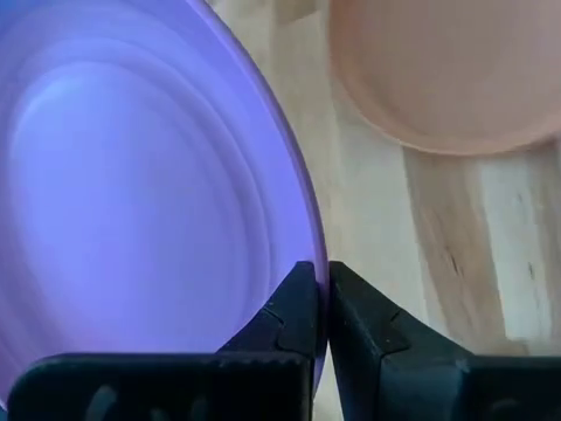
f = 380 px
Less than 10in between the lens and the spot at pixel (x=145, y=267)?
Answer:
yes
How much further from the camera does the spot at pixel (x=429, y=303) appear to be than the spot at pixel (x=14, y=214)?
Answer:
The spot at pixel (x=429, y=303) sits 2.9in further back.
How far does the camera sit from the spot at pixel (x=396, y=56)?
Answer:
The spot at pixel (x=396, y=56) sits about 10.2in away.
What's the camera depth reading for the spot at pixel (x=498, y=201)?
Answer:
9.0in.
